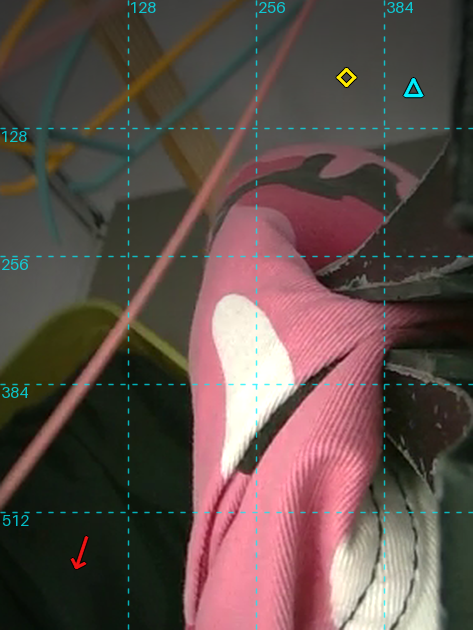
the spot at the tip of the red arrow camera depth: 19 inches.
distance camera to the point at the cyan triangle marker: 32 inches.
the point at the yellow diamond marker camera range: 32 inches.
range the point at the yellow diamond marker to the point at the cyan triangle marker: 3 inches.
